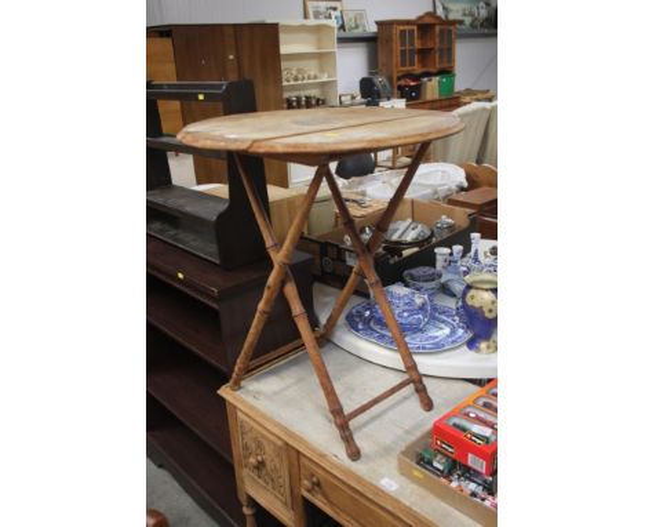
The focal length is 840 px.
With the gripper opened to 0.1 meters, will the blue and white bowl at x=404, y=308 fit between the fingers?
no
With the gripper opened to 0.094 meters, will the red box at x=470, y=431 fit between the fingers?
no
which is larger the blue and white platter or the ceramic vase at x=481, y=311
blue and white platter
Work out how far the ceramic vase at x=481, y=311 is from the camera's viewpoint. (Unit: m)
2.14
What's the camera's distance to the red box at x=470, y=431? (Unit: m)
1.81
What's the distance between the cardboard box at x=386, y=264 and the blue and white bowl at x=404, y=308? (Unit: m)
0.20
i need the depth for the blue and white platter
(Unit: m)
2.24
